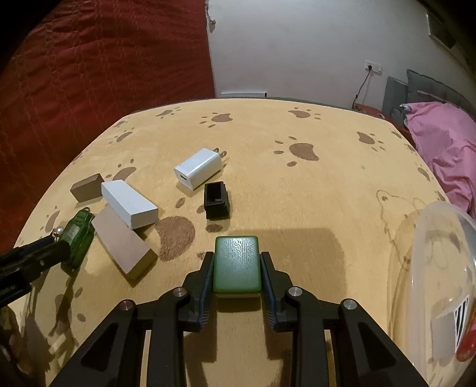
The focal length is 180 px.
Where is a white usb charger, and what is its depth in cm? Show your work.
Pixel: (198, 168)
Edge pixels: (179, 182), (219, 154)
Size in the image = sqrt((219 - 179)^2 + (182 - 154)^2) = 49 px
Actual size ≈ 5.0 cm
Depth = focal length * actual size / size in the image = 180 * 5.0 / 49 = 18.4 cm
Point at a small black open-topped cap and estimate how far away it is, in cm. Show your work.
Pixel: (216, 200)
Edge pixels: (213, 182), (218, 219)
Size in the image = sqrt((218 - 213)^2 + (219 - 182)^2) = 37 px
Actual size ≈ 3.1 cm
Depth = focal length * actual size / size in the image = 180 * 3.1 / 37 = 15.1 cm
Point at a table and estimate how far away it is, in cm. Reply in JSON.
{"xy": [297, 193], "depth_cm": 16.9}
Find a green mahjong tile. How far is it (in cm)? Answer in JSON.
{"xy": [237, 263], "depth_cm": 10.5}
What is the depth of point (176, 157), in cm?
22.6
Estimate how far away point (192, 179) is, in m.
0.172
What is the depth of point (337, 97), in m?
1.182
